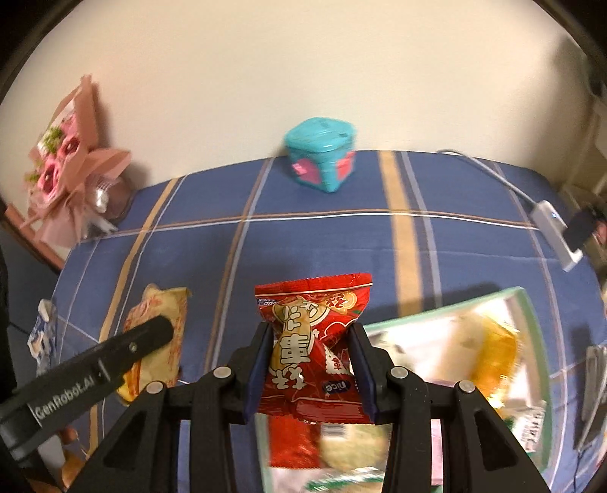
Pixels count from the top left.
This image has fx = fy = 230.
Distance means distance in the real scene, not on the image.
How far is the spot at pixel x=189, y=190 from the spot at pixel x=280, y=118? 8.5 in
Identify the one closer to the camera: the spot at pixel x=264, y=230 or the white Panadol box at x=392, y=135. I can't answer that: there isn't a white Panadol box in the photo.
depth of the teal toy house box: 10.4 in
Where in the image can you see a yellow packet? x=167, y=361
